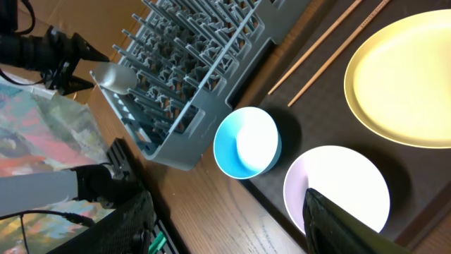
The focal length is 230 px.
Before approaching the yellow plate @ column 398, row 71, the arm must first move 9.5in right and 0.4in up.
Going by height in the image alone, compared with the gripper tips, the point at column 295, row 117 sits higher.
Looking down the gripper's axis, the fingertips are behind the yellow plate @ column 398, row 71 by 9.7in.
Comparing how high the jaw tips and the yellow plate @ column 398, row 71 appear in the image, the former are lower.
